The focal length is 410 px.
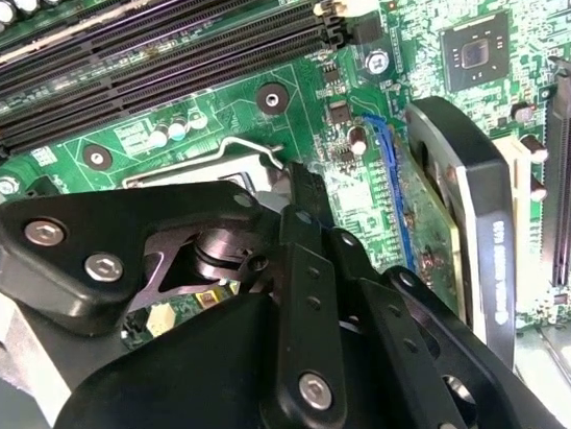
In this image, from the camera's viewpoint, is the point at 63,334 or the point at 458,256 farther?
the point at 458,256

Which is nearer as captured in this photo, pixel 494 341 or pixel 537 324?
pixel 494 341

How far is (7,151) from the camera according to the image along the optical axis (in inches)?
6.14

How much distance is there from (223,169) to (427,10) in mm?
91

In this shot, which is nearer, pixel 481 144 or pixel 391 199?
pixel 481 144

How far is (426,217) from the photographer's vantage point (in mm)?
122

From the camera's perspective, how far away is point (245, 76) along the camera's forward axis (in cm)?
14.9

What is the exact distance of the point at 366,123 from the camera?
0.16 metres

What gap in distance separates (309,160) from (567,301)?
159 millimetres

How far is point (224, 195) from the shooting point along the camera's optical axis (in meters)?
0.12

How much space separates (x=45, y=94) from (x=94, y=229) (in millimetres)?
98

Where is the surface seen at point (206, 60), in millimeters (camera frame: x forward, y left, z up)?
(142, 27, 53)

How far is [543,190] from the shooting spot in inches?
6.48

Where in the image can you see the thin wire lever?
(247, 143)

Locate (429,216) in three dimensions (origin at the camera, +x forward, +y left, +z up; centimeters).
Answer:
(11.8, -4.1, -0.1)

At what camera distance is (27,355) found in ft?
0.23

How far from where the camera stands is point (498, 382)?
0.10m

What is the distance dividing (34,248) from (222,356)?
0.123 ft
